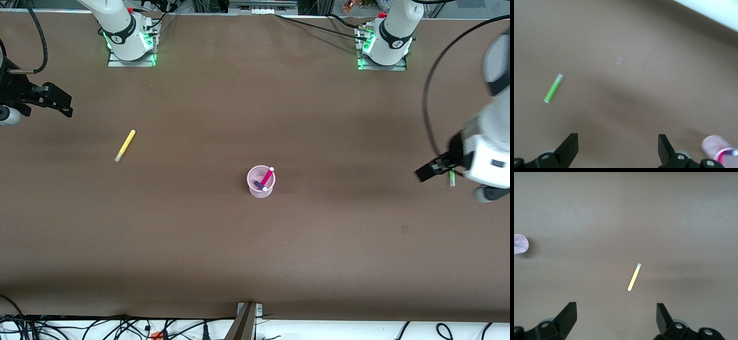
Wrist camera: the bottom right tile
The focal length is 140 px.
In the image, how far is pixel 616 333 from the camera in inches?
25.95

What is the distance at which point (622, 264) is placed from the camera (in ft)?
1.97

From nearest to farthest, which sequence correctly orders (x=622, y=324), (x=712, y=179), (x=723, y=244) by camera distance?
(x=712, y=179)
(x=723, y=244)
(x=622, y=324)

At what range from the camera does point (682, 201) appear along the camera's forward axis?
55.4cm

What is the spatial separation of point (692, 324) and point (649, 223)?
20.63 inches

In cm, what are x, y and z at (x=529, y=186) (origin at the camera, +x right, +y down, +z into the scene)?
(-39.8, -28.7, 54.7)

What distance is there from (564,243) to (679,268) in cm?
51.6

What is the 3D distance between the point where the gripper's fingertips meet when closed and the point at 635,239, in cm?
44.0

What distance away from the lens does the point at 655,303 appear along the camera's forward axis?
2.066 ft

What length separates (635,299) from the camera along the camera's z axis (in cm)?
62.7

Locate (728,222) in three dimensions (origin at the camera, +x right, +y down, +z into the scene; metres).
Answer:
(0.430, -0.142, 0.566)

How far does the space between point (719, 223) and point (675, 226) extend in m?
0.19

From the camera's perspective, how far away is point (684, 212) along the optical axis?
0.56 metres

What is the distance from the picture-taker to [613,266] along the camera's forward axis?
1.973ft

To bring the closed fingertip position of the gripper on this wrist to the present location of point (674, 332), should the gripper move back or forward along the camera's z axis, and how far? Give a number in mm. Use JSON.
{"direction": "back", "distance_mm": 66}

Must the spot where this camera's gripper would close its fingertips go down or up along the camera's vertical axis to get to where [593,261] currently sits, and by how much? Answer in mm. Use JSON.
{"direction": "up", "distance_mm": 40}

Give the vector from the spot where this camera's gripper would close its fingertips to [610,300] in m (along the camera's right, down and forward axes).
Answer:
(-0.067, 0.144, 0.465)

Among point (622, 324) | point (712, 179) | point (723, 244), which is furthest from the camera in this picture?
point (622, 324)

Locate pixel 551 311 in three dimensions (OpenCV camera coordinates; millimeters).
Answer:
(-361, 262, 641)

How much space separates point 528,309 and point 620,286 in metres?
0.46

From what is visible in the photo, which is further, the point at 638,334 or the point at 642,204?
the point at 638,334

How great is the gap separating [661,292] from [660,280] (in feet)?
0.20

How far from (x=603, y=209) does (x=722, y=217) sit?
1.648 feet

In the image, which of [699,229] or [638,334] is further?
[638,334]

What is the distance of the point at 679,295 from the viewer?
2.041 feet

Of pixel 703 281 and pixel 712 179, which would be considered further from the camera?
pixel 703 281

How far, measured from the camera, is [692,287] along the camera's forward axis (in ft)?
2.02
